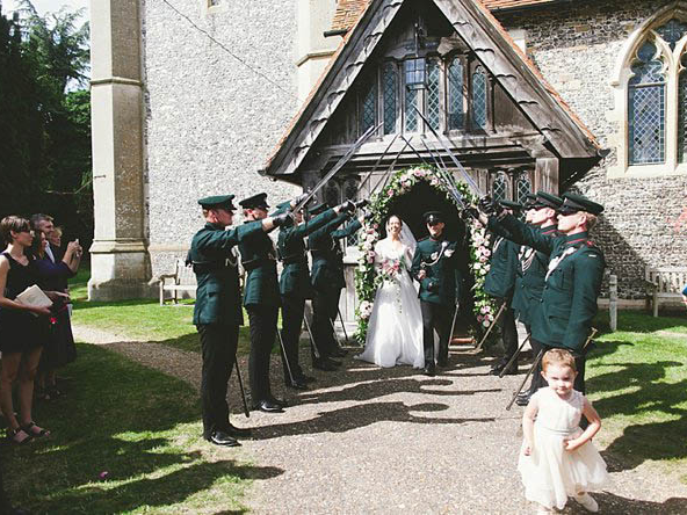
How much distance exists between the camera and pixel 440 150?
8964mm

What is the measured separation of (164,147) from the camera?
18894 mm

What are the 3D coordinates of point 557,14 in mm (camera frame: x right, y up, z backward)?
(5298, 6017, -13886)

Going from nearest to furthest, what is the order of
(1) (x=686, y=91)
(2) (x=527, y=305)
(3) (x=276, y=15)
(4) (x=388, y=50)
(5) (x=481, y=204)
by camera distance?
1. (5) (x=481, y=204)
2. (2) (x=527, y=305)
3. (4) (x=388, y=50)
4. (1) (x=686, y=91)
5. (3) (x=276, y=15)

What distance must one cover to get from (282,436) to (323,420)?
0.59 meters

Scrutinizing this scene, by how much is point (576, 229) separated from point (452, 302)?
10.4 ft

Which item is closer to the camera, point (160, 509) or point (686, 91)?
point (160, 509)

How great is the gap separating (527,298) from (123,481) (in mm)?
4511

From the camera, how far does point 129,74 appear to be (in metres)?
18.6

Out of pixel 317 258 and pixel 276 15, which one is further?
pixel 276 15

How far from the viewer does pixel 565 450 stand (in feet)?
11.8

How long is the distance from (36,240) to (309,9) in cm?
1250

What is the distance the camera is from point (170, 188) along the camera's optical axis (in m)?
18.9

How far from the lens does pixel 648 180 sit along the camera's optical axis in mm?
13625

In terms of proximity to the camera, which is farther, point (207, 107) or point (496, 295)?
point (207, 107)

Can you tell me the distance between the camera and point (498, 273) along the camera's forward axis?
7.66 metres

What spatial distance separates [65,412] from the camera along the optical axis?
6.30 metres

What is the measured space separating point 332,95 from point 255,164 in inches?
369

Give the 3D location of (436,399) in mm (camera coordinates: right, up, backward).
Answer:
(1073, -1633, -6444)

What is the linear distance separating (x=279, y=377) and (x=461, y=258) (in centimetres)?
350

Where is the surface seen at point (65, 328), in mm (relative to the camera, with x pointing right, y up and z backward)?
(-3512, -902, -7079)

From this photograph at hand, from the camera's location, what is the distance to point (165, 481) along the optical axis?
4.36m

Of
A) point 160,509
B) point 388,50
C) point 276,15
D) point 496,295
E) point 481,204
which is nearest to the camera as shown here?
point 160,509
